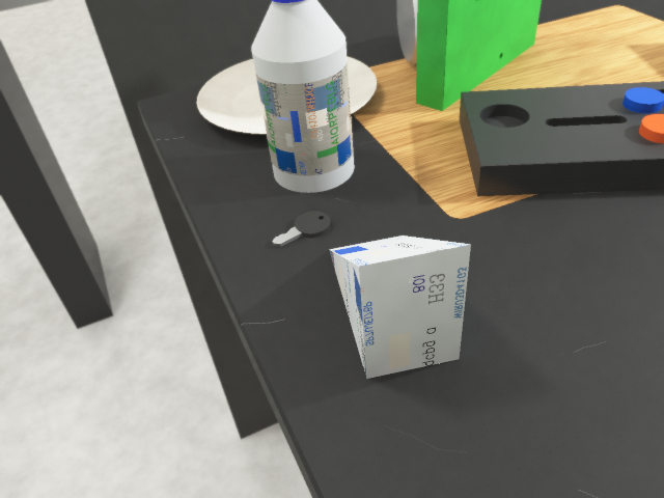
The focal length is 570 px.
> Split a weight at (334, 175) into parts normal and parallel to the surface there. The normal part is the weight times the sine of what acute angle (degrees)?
0 deg
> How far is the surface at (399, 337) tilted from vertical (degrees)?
0 deg
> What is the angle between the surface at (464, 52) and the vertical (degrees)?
0 deg
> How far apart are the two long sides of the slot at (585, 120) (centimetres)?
1.2 centimeters
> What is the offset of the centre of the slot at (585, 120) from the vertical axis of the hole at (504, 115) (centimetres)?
5.7 centimeters
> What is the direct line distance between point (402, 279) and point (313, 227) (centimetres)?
14.2 centimeters
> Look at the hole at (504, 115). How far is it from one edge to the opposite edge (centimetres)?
3.6 centimeters
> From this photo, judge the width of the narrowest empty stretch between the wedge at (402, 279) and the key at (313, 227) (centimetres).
1.6 centimeters
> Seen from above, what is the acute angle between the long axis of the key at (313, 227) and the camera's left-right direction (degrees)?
45 deg
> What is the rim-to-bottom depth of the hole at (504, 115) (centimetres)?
1.0 centimeters
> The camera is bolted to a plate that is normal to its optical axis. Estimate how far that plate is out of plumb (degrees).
41 deg
